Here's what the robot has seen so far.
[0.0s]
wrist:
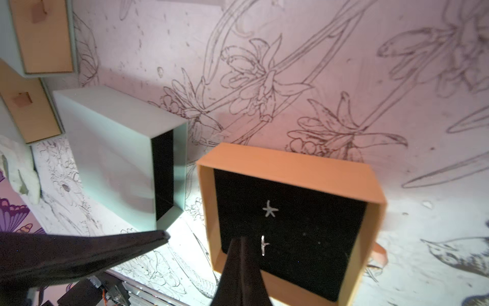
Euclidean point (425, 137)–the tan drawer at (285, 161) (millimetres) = 62
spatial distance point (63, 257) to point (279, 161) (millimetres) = 113
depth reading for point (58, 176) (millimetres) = 283
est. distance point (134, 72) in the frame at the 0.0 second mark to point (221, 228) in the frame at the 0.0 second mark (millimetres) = 130
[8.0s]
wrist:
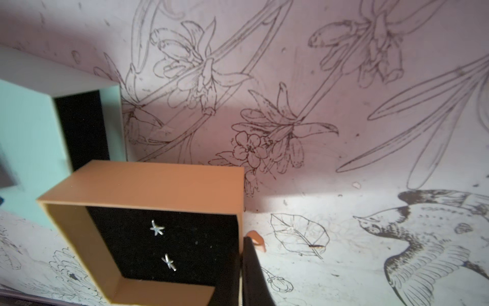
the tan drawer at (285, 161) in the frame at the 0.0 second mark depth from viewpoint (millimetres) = 95
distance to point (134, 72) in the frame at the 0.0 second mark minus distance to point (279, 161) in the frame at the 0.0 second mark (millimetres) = 37
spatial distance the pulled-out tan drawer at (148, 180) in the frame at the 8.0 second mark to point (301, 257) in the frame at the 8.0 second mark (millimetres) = 119
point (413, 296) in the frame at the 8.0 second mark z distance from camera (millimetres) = 122
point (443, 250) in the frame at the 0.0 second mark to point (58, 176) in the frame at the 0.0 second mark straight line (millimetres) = 450
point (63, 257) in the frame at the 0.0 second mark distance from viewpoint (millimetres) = 80
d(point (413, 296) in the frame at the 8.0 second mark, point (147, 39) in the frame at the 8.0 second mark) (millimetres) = 229
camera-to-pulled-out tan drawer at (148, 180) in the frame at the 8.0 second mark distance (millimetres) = 84
